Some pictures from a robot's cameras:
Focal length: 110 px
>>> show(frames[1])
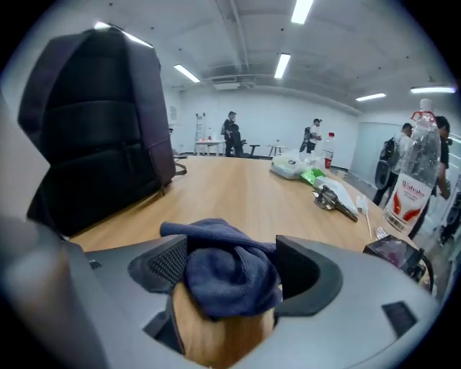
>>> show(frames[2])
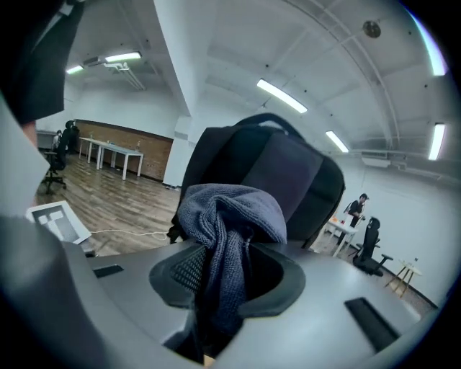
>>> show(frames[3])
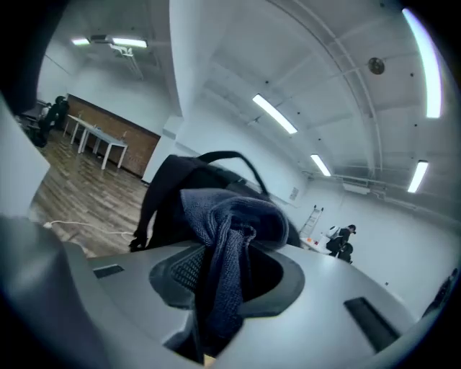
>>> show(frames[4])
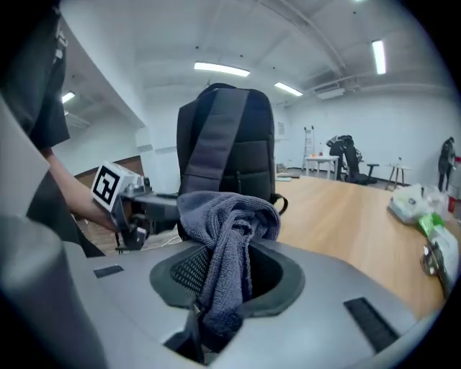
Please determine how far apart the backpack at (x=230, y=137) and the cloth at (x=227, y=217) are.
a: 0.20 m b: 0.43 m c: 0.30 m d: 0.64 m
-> a
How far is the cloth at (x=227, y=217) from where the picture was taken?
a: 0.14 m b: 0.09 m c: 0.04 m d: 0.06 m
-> b
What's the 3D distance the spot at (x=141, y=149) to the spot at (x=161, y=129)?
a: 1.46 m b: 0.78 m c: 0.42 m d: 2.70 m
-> b
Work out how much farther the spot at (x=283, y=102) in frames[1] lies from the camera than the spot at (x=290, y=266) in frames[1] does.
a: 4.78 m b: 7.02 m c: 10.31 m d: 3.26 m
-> d
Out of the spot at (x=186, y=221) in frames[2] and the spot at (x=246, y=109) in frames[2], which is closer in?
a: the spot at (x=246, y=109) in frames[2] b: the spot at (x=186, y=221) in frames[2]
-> b
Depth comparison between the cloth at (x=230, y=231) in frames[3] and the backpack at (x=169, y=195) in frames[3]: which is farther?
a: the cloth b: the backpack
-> b
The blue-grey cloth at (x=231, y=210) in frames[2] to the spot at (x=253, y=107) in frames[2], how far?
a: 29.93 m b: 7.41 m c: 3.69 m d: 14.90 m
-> c
